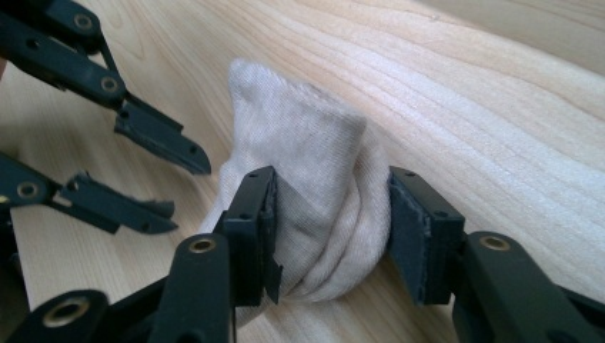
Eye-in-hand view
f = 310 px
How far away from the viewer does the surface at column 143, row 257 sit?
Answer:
14.2 centimeters
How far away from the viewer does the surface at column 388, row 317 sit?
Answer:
9.9 centimeters
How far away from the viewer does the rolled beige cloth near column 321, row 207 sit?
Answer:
8.3 centimeters
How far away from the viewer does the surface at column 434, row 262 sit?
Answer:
6.8 centimeters
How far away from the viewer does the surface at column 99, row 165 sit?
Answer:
17.6 centimeters
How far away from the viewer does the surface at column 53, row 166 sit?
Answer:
19.1 centimeters
